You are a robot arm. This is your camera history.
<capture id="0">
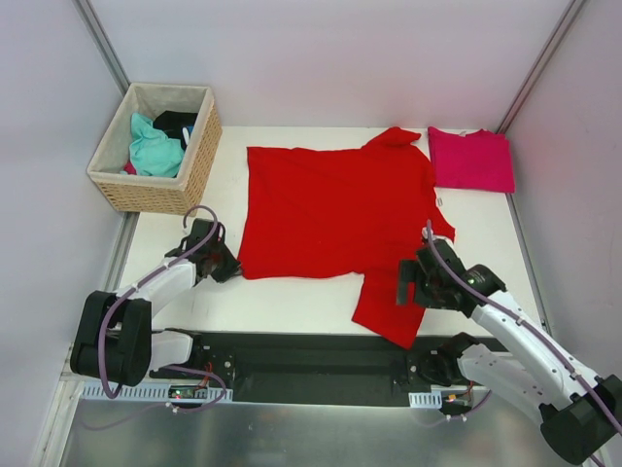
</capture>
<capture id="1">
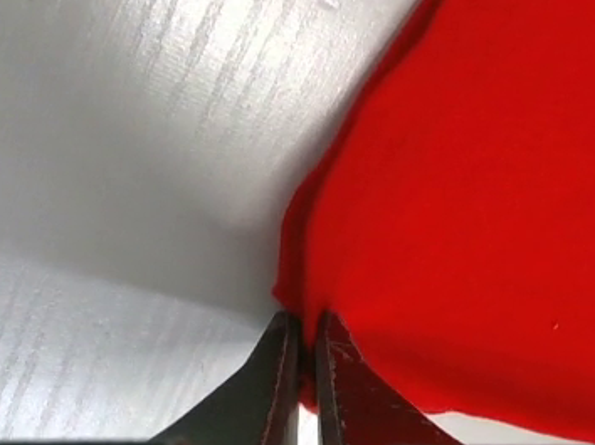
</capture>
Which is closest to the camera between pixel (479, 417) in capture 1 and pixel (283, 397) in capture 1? pixel (283, 397) in capture 1
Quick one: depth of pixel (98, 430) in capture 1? approximately 5.7 inches
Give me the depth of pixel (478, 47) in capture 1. approximately 5.3 inches
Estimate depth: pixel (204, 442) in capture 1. approximately 3.0 inches
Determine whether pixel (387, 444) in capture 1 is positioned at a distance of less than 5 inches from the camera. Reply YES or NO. YES
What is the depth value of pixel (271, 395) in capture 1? approximately 3.7 inches
